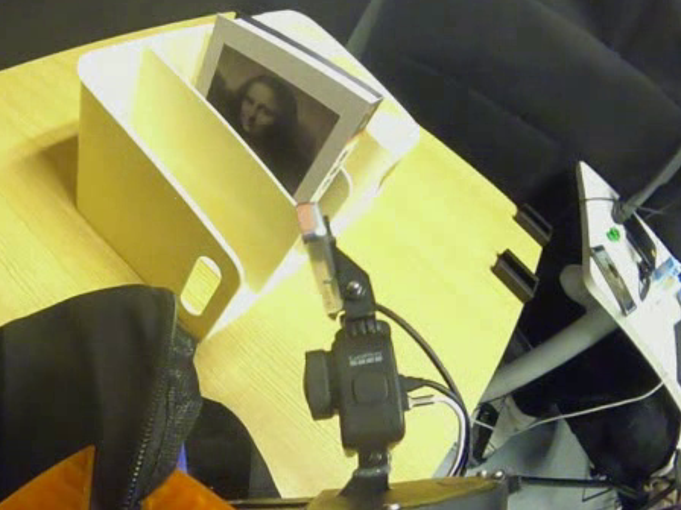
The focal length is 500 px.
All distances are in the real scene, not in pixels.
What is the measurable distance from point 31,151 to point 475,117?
3.707 ft

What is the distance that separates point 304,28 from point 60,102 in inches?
13.35

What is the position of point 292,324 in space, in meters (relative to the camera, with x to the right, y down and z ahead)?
(-0.048, 0.080, 0.502)

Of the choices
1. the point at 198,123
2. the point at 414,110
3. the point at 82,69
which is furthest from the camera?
the point at 414,110

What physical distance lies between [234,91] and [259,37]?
2.74 inches

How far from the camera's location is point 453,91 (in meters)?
1.24

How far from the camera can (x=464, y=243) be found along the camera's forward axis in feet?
2.40

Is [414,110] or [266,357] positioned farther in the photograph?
[414,110]

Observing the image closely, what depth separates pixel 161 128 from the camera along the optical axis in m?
0.43

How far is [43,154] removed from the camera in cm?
47.1

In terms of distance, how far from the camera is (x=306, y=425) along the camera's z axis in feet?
1.45

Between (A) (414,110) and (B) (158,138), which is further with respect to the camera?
(A) (414,110)

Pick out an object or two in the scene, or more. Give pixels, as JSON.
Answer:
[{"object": "cream-coloured plastic bookshelf", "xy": [181, 169]}]

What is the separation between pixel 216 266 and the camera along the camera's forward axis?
0.37m

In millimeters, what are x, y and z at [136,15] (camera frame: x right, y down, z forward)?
(-269, -425, 621)

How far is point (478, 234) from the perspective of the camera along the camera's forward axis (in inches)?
30.03

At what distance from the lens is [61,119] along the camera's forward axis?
20.29 inches

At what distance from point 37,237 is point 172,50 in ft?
0.84
